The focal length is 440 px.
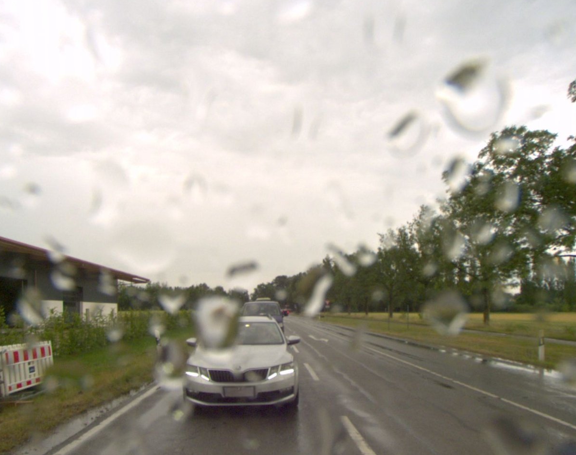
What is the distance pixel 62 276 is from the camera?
1956 inches

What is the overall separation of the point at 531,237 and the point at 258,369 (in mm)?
18778

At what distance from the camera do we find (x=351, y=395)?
28.0ft

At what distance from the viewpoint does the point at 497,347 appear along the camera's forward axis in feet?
66.0

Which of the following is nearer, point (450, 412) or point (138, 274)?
point (450, 412)

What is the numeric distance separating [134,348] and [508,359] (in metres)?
16.5

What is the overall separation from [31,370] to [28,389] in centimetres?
47

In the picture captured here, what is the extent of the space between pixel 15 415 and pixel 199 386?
14.7 feet

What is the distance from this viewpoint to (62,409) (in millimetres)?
7163

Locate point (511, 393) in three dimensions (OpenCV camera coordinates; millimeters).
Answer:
(4544, 3419, 8735)

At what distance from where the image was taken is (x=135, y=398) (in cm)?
800

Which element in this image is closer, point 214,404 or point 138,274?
point 214,404

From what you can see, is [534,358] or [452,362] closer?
[452,362]

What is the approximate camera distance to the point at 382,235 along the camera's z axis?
50542 mm

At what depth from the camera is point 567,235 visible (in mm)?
19897

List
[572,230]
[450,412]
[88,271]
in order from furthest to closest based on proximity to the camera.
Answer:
[88,271], [572,230], [450,412]

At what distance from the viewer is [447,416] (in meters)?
6.70

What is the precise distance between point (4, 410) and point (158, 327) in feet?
73.3

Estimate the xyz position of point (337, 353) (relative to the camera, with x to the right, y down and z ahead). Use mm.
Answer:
(1869, 4866, 16290)

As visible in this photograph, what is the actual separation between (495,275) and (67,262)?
3875 centimetres

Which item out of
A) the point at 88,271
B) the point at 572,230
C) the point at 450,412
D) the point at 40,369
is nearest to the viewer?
the point at 450,412

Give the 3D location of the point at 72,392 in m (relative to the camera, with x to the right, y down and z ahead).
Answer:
(-5.04, 3.79, 9.30)

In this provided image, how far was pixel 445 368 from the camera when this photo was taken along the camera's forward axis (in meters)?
12.3
